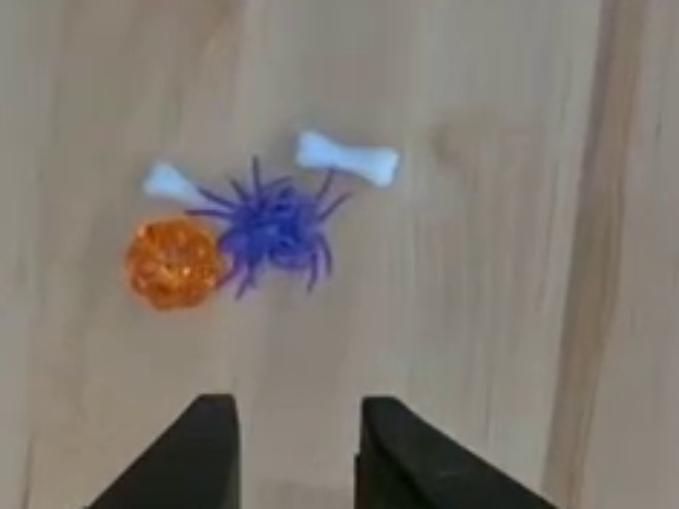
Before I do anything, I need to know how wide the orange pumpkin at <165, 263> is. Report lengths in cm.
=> 2.4 centimetres.
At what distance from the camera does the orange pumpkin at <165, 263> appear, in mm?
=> 234 millimetres.
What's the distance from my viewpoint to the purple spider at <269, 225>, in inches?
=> 9.2 inches.
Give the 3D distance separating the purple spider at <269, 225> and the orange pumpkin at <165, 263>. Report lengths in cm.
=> 2.7 centimetres.
